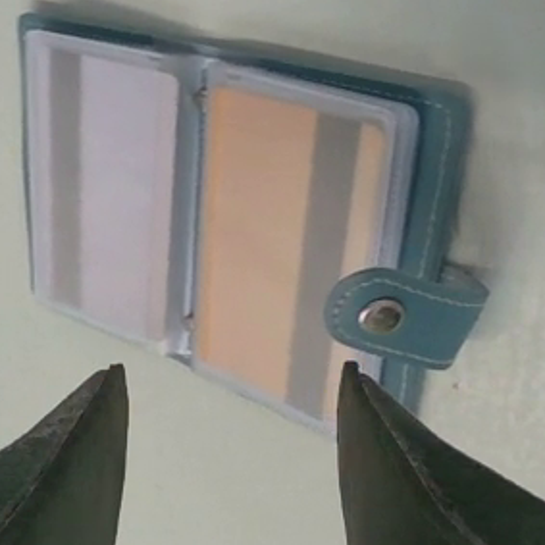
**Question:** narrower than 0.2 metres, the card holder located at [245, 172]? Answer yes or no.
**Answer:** Yes

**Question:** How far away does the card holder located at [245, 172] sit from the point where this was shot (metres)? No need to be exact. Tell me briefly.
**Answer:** It's 0.23 metres away.

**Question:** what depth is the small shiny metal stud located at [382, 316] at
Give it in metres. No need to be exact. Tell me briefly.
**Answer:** 0.18 metres, roughly.

